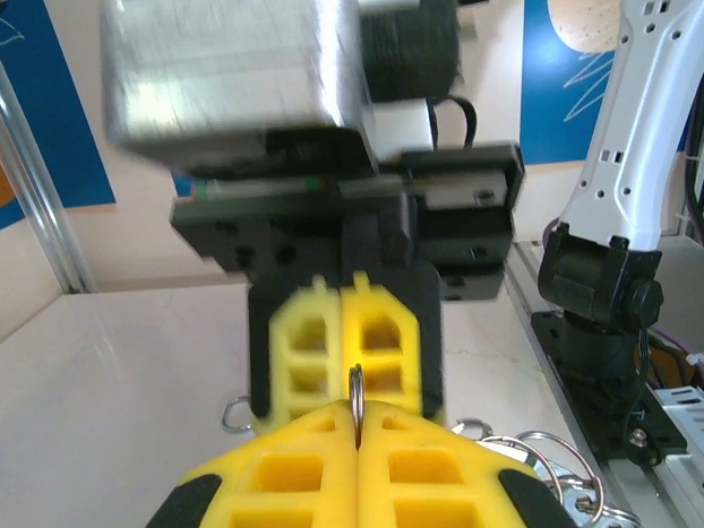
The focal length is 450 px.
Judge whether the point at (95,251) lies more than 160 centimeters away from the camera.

no

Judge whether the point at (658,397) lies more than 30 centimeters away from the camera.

yes

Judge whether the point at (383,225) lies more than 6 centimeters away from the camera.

yes

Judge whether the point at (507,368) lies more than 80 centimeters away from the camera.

no

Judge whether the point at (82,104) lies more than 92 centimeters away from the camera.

no

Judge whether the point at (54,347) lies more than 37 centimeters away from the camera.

yes

